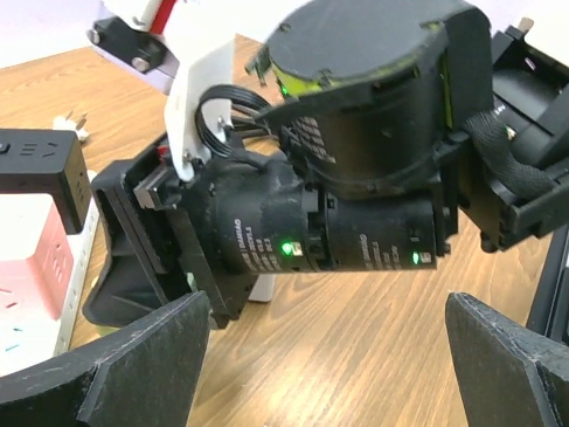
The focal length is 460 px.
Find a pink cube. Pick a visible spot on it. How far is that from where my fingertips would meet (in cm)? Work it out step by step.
Where the fingertips would meet: at (327, 301), depth ~ 14.9 cm
Pink cube: at (19, 247), depth ~ 26.2 cm
Ahead = object depth - fingertip depth = 26.2 - 14.9 = 11.3 cm
Right of the fingertips ~ -18.3 cm
Down from the fingertips ~ -1.8 cm
Total distance = sqrt(ahead**2 + right**2 + down**2) = sqrt(11.3**2 + (-18.3)**2 + (-1.8)**2) = 21.6 cm
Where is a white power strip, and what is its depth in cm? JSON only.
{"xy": [16, 346], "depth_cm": 28.0}
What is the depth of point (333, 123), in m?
0.15
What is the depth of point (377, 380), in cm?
34.0
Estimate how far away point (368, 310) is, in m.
0.39
